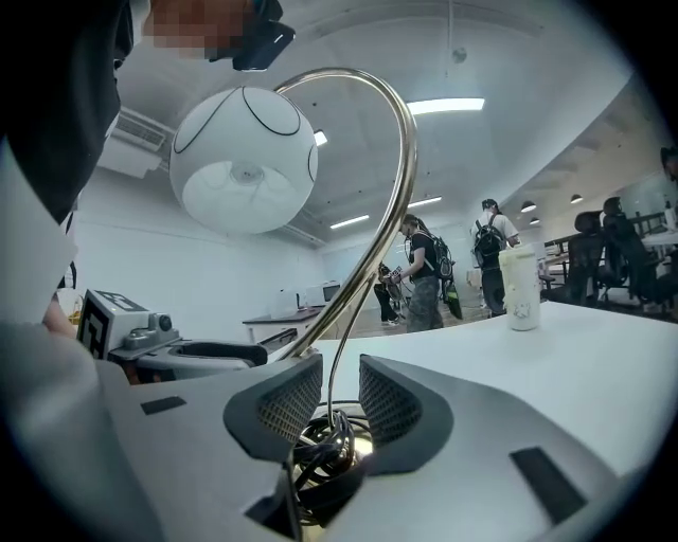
Query: Let me know the depth of point column 259, row 278. (in meters)
Result: The depth is 3.31 m.
Query: please estimate depth for point column 259, row 292
(in meters)
Result: I'd say 3.24 m.
Query: Looking at this photo, what's the depth of point column 469, row 213? (in meters)
Result: Depth: 3.99 m.
Query: Looking at this photo, is point column 326, row 188 or point column 332, row 272 farther from where the picture was taken?
Result: Point column 332, row 272 is the more distant one.
